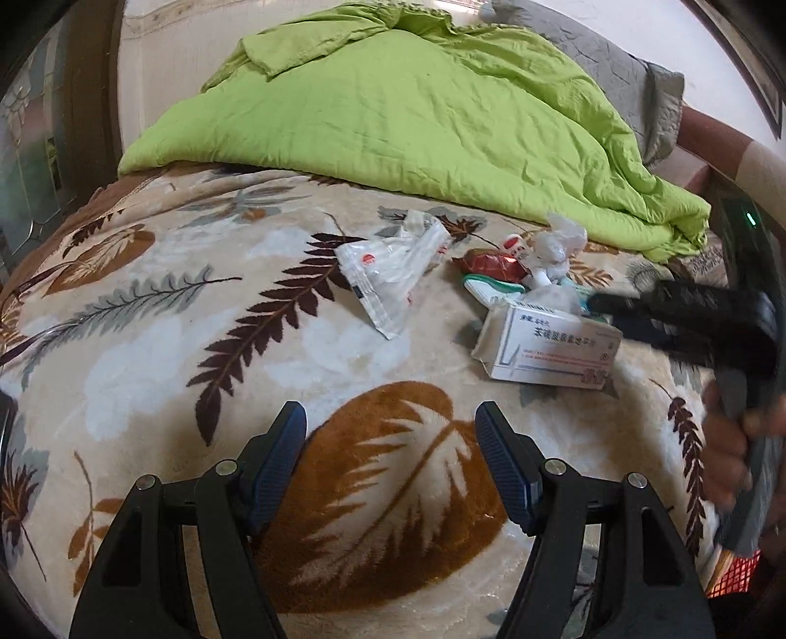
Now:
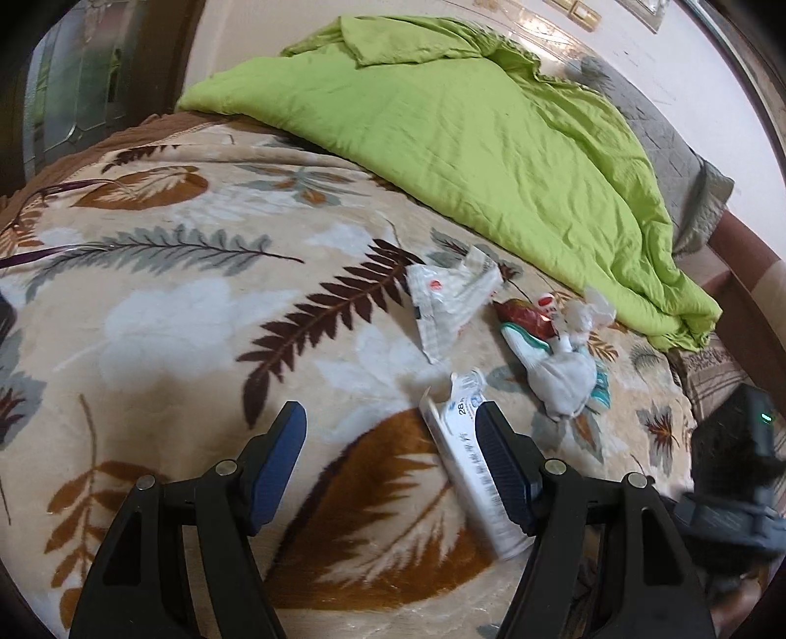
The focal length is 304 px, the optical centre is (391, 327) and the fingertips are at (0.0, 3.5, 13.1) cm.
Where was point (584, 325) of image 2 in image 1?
[556, 254]
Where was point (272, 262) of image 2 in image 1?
[215, 287]
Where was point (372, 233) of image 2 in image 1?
[309, 230]
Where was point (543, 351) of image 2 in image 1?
[519, 294]
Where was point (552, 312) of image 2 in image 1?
[521, 251]
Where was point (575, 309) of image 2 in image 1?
[542, 240]
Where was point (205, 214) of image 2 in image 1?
[154, 264]
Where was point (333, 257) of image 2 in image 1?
[270, 265]
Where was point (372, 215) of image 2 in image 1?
[308, 213]
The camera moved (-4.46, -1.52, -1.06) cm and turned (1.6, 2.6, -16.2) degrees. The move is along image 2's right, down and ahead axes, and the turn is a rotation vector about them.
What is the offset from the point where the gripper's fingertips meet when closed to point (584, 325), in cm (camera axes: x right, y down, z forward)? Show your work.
Match in image 1: (556, 254)
Lens distortion: too large to triangulate
Depth ≈ 27.4 cm
Right of the camera ≈ 20.3 cm
Down from the camera ≈ -0.2 cm
Offset = (right, down, depth) - fingertips = (20.3, -0.2, 27.4) - (0.0, 3.5, 13.1) = (20.3, -3.7, 14.3) cm
Between the fingers? no
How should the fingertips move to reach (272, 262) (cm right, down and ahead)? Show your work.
Match in image 1: (215, 287)
Lens distortion: too large to triangulate
Depth ≈ 21.5 cm
Right of the camera ≈ -9.1 cm
Down from the camera ≈ -5.0 cm
Offset = (right, down, depth) - fingertips = (-9.1, -5.0, 21.5) - (0.0, 3.5, 13.1) = (-9.1, -8.5, 8.4) cm
Between the fingers? no
